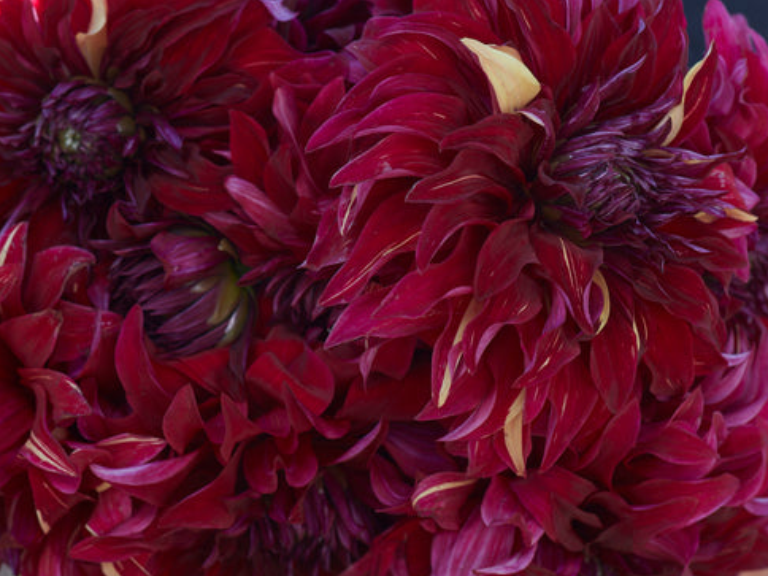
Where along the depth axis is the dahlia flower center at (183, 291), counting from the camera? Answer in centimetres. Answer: 63.2 cm
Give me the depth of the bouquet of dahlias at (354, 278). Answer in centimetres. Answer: 58.0 cm
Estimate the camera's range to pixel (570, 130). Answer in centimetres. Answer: 59.0 cm
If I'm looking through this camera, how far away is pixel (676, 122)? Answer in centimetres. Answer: 59.3 cm
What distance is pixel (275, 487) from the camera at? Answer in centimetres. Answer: 62.1 cm
